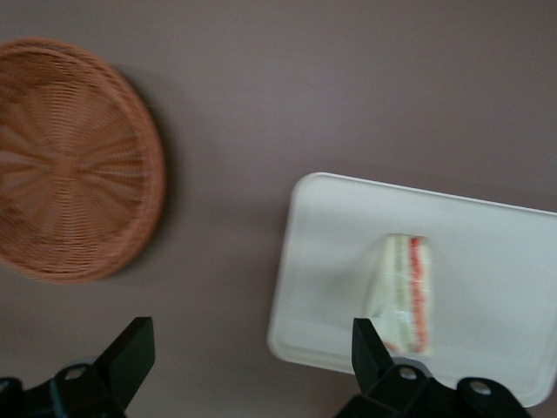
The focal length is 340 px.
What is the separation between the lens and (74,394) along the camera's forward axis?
0.094 m

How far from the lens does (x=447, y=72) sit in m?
0.392

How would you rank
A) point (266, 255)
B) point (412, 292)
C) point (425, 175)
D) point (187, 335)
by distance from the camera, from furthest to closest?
point (187, 335) → point (266, 255) → point (425, 175) → point (412, 292)

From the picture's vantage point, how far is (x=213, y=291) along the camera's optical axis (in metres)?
0.470

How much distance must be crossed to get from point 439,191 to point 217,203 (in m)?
0.283

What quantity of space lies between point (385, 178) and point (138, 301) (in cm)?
38.0

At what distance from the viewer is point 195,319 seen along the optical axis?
480 millimetres

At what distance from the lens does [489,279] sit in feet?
1.399

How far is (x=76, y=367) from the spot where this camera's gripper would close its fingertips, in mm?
78

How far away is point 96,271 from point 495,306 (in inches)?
20.09

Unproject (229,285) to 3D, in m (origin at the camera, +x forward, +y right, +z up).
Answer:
(0.466, -0.071, -0.099)

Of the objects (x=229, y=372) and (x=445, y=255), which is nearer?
(x=445, y=255)

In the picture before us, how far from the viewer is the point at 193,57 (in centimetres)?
41.5

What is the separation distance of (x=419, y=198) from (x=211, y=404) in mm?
421

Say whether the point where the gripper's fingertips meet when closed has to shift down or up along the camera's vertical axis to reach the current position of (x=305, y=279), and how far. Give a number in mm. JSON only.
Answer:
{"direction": "down", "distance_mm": 35}

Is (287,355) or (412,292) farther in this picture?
(287,355)

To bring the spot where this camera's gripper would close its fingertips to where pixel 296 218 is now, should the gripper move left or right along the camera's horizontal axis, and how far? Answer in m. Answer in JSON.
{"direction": "right", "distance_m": 0.032}

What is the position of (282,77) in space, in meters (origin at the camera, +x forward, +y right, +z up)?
(0.410, 0.002, 0.166)

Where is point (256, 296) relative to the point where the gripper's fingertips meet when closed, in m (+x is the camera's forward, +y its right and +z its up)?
(0.302, -0.022, -0.062)

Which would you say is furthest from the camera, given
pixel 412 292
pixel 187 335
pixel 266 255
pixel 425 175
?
pixel 187 335

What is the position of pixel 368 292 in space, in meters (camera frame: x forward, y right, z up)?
(0.445, 0.116, -0.104)

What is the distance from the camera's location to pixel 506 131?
397 millimetres

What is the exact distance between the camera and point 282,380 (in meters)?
0.485

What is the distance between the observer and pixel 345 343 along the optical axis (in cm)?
46.3

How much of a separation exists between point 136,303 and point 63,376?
416 mm

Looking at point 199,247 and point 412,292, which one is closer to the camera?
point 412,292

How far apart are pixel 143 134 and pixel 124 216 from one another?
0.125m
